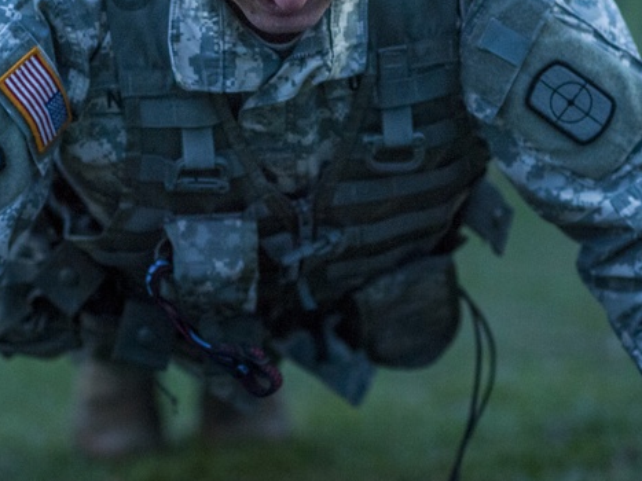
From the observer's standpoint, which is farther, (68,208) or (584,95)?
(68,208)

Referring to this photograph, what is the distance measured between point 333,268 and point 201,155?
0.47m

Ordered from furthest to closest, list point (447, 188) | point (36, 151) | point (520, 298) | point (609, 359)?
point (520, 298) → point (609, 359) → point (447, 188) → point (36, 151)

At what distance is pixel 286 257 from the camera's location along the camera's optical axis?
2687mm

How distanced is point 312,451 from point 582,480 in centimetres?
84

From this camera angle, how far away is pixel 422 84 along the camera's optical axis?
8.15 ft

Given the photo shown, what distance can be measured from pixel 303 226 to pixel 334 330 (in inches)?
20.4

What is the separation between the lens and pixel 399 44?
2460 mm

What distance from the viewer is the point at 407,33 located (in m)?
2.46

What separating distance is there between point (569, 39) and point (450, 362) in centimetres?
297

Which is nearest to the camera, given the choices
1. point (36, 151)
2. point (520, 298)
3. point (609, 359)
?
point (36, 151)

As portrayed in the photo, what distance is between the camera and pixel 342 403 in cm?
469

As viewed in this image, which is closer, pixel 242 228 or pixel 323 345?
pixel 242 228

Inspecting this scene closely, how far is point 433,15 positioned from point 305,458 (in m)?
1.72

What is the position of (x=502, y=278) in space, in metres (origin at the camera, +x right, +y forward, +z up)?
(0.78, 6.22, -0.16)

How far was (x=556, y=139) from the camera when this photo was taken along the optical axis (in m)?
2.37

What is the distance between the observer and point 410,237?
2.83 meters

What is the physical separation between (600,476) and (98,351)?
120 cm

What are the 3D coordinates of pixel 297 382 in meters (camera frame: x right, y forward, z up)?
(-0.08, 5.09, -0.50)

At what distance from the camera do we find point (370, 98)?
2.52 m

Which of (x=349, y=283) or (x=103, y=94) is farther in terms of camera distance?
(x=349, y=283)

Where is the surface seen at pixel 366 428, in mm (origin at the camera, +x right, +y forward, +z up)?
(134, 4301, -557)

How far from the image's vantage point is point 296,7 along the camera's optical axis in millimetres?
2216
